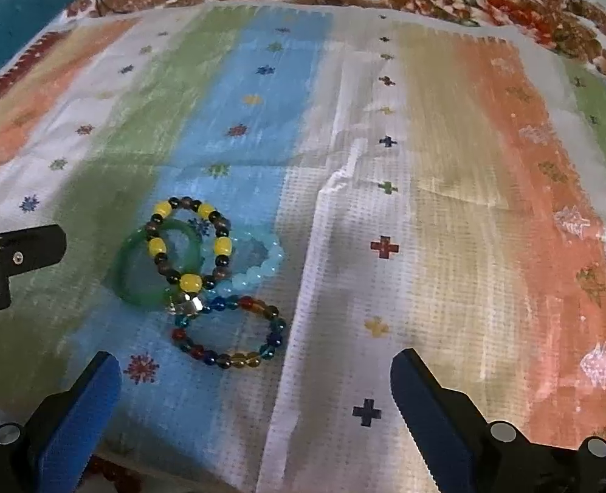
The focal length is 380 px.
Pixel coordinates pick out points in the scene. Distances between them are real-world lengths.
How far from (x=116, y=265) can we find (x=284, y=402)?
0.16 m

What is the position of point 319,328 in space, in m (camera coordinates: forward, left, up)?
(0.228, -0.011, -0.050)

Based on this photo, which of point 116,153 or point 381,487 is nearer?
point 381,487

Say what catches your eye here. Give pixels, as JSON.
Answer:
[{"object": "pale blue bead bracelet", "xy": [262, 260]}, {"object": "multicoloured bead bracelet", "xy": [239, 358]}, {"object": "yellow-and-dark bead bracelet", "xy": [189, 279]}, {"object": "green bangle", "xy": [132, 281]}]

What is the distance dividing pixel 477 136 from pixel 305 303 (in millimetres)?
251

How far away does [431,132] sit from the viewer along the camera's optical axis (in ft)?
1.11

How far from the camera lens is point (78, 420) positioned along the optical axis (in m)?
0.08

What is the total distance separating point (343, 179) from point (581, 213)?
0.794ft

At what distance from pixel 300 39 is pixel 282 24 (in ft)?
0.20

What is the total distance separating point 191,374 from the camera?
8.38 inches

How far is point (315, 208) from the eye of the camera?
0.922 ft

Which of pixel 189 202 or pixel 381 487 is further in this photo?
pixel 189 202

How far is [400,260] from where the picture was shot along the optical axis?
0.26 metres

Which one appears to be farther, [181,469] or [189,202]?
[189,202]

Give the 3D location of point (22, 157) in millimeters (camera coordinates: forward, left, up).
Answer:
(334, 320, 108)

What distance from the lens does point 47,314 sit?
227 mm

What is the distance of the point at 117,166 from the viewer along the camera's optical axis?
321 millimetres

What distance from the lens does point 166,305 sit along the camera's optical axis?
240 millimetres
